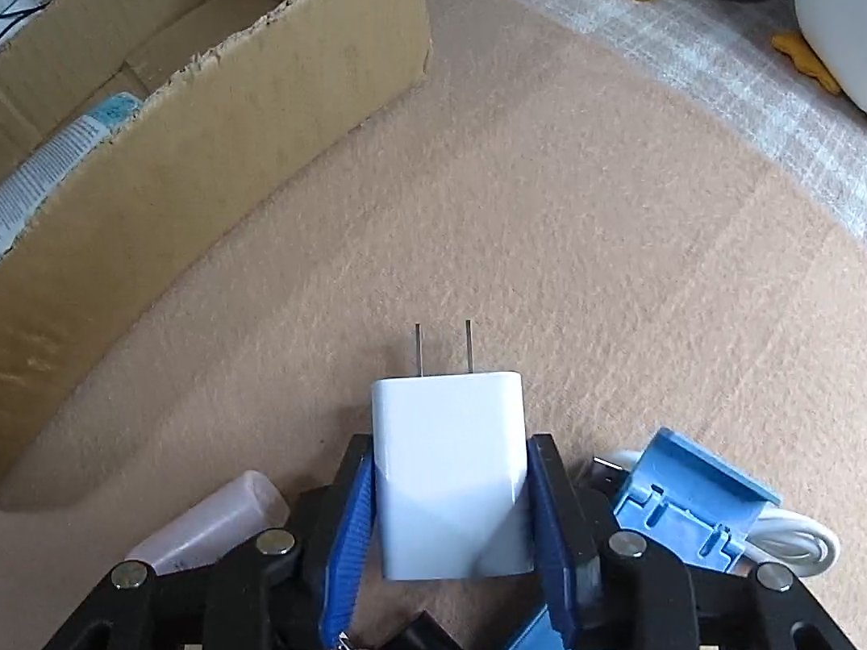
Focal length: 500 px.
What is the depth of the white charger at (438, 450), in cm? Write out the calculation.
Physical size: about 3.3 cm
Opposite edges: (374, 454), (525, 446)
Size in the image = sqrt((525 - 374)^2 + (454 - 446)^2) = 151 px
Depth = focal length * physical size / size in the image = 500 * 3.3 / 151 = 10.9 cm
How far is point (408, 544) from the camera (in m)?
0.100
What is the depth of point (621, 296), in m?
0.140
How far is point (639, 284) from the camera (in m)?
0.141
